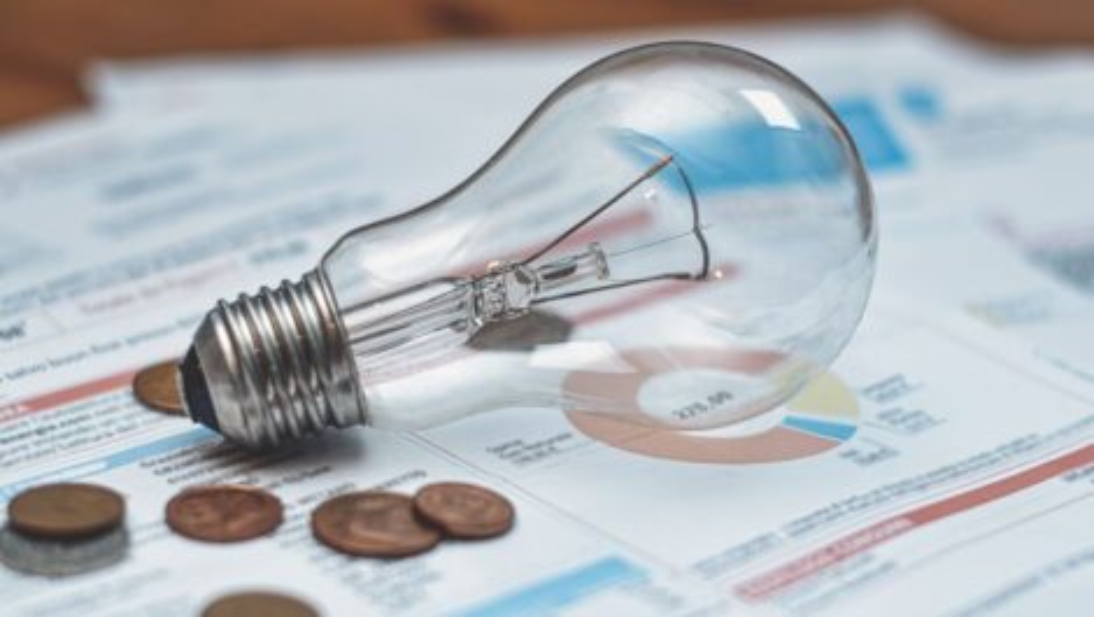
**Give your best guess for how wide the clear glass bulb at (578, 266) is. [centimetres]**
It's about 5.1 cm across.

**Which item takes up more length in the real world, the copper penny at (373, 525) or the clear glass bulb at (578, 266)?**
the clear glass bulb

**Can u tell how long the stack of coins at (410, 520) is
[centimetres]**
My estimate is 3.0 cm.

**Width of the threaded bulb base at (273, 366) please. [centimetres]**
That'd be about 2.6 cm.

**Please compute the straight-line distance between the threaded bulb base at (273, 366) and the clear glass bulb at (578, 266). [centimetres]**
It's about 5.8 cm.

